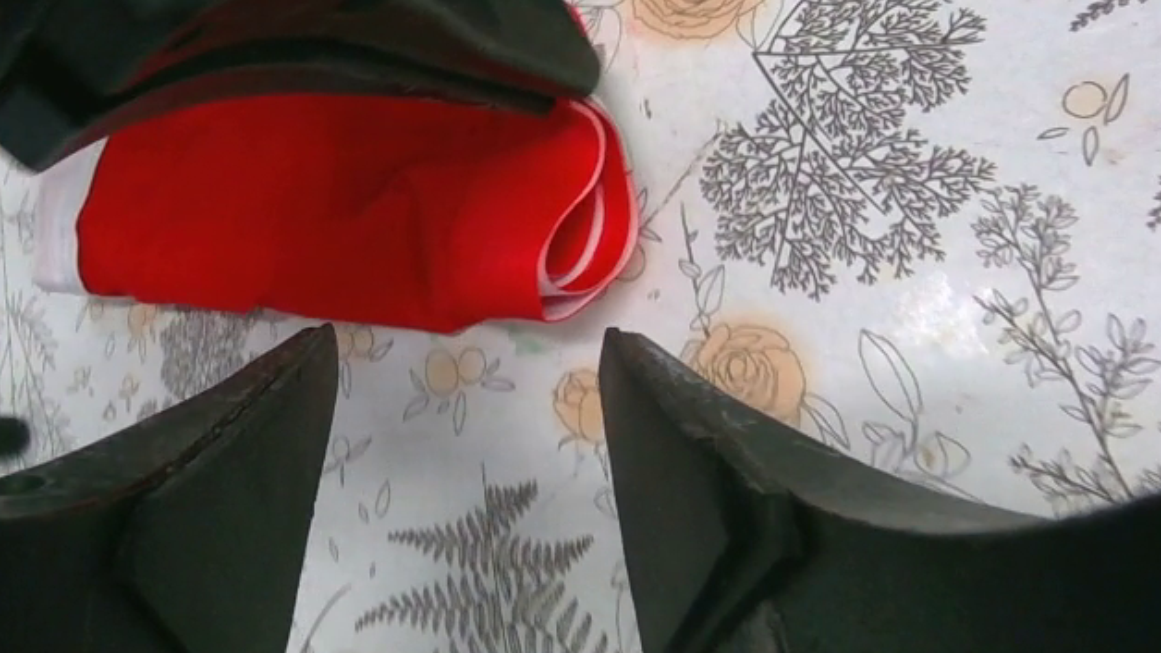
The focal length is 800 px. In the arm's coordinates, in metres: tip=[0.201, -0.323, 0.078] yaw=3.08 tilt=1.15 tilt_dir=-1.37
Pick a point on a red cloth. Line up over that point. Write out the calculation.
Red cloth: pixel (389, 211)
Spot straight below the gripper: (589, 371)
Gap right in the picture ≈ -0.052 m
Gap up in the picture ≈ 0.045 m
Picture right, in the arm's axes = (cos(yaw), sin(yaw)) = (cos(3.08), sin(3.08)) = (-0.998, 0.062)
Picture up, in the arm's axes = (-sin(yaw), cos(yaw)) = (-0.062, -0.998)
Move = gap right × picture right + gap up × picture up = -0.052 × (-0.998, 0.062) + 0.045 × (-0.062, -0.998) = (0.049, -0.048) m
New position = tip + move = (0.201, -0.323) + (0.049, -0.048) = (0.250, -0.371) m
Length of the move = √(0.049² + (-0.048)²) = 0.069 m
Lined up already (within 0.02 m)? 0.069 ≥ 0.02, so no
